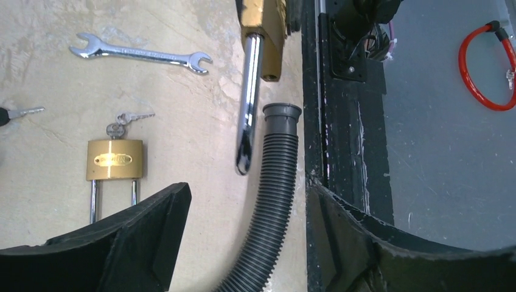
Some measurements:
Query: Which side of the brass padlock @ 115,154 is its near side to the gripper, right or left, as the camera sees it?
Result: right
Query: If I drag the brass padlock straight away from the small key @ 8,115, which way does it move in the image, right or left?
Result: right
